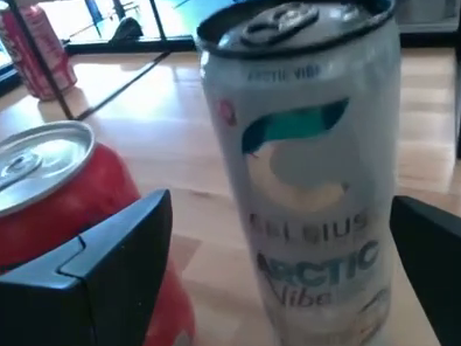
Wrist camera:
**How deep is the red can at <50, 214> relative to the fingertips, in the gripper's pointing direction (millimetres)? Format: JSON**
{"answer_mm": 7}

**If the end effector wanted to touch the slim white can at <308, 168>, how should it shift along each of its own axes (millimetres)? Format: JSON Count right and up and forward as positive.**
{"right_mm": 4, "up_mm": 13, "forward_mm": -2}

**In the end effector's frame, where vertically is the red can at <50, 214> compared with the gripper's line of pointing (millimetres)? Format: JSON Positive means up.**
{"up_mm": -7}

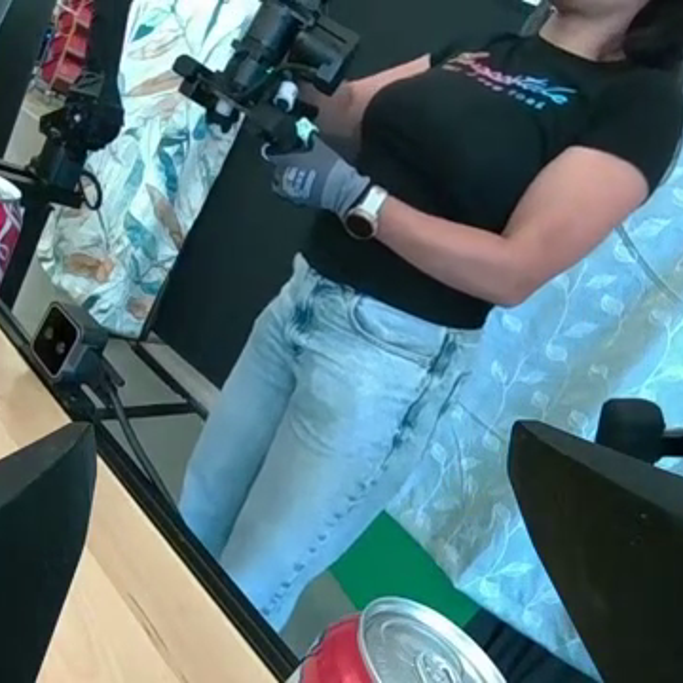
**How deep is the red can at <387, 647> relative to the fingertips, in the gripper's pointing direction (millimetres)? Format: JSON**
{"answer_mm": 52}

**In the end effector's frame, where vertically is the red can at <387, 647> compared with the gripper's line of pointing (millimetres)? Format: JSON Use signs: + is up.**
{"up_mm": -99}

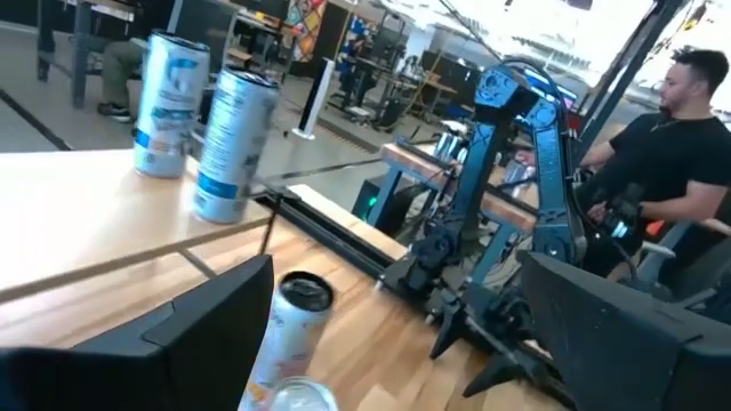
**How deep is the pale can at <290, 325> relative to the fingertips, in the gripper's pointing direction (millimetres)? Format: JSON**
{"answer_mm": 174}

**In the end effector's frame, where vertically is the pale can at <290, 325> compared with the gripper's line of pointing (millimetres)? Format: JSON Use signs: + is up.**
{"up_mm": -153}

